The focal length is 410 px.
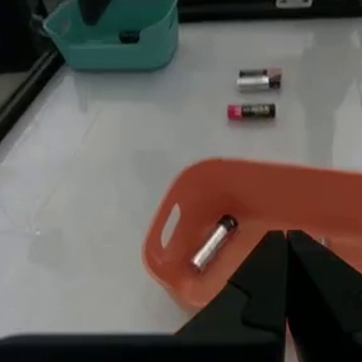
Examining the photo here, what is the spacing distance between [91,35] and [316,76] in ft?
1.05

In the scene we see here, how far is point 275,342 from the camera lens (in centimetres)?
3.5

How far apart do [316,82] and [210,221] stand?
0.22 meters

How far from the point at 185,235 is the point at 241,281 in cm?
21.6

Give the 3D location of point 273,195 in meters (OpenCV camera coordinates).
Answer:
(0.067, 0.010, 0.285)

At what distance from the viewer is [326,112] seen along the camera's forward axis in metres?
0.39

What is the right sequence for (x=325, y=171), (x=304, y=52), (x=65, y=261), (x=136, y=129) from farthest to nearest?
(x=304, y=52)
(x=136, y=129)
(x=65, y=261)
(x=325, y=171)

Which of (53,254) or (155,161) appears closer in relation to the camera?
(53,254)

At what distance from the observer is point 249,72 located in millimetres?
442

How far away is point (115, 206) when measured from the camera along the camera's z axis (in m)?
0.35

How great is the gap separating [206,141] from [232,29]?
23.6 centimetres

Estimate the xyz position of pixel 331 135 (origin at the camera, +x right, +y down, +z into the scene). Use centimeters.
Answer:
(14.2, -4.3, 36.6)

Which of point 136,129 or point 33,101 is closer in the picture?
point 136,129

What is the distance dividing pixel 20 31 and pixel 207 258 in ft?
7.44

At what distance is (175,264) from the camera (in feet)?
0.91

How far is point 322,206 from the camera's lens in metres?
0.27

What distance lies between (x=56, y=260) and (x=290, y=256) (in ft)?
0.89

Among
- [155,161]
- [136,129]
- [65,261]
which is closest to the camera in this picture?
[65,261]

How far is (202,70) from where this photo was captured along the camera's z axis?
1.596ft

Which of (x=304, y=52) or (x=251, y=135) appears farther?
(x=304, y=52)

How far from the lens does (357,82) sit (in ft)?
1.36

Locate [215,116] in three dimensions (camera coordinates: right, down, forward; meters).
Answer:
(0.037, -0.067, 0.419)

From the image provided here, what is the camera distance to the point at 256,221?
0.30 m
